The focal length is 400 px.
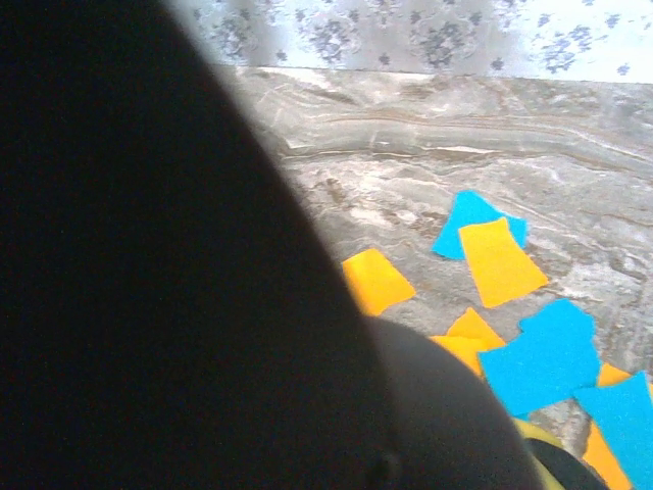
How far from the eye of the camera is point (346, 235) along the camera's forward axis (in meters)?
0.332

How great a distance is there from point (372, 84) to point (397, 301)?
0.253 m

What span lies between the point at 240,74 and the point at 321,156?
0.559ft

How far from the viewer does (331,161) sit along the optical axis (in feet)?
1.233

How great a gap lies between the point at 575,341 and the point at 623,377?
0.033 meters

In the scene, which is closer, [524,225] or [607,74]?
[524,225]

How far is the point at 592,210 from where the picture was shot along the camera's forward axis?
0.321 m

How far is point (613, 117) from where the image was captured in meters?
0.371

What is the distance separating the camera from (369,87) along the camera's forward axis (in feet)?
1.400

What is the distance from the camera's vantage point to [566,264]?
29.9 centimetres

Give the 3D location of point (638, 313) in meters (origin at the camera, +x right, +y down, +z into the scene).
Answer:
(0.216, 0.048, 0.274)

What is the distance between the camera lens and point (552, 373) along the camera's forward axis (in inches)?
10.19

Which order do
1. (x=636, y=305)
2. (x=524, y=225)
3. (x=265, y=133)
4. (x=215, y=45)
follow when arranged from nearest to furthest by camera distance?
(x=636, y=305)
(x=524, y=225)
(x=265, y=133)
(x=215, y=45)

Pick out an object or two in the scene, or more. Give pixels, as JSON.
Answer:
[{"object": "dark brush", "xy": [153, 255]}]

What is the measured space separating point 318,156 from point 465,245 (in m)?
0.159

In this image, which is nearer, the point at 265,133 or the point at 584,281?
the point at 584,281

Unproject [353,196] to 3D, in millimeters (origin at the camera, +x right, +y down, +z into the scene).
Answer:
(23, -43, 352)

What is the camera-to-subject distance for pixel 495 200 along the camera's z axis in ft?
1.100
